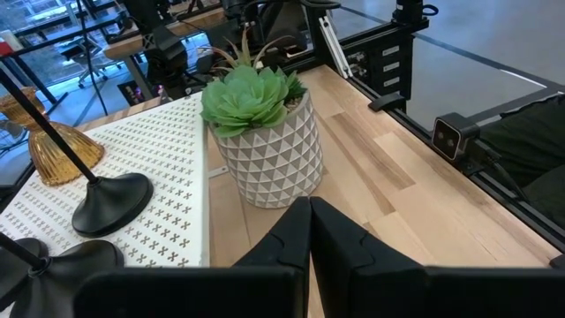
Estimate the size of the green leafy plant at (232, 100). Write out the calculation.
Physical span ≈ 10.0 cm
Edges: (203, 108), (287, 88)
Span in pixels = sqrt((287 - 203)^2 + (108 - 88)^2) = 86 px
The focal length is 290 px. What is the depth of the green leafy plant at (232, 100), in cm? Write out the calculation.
Depth = focal length * physical span / span in pixels = 290 * 10.0 / 86 = 33.7 cm
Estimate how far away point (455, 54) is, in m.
2.471
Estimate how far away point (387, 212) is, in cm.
35.2
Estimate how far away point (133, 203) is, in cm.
24.4
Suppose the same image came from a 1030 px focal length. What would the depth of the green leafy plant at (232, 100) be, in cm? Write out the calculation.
Depth = focal length * physical span / span in pixels = 1030 * 10.0 / 86 = 119.8 cm
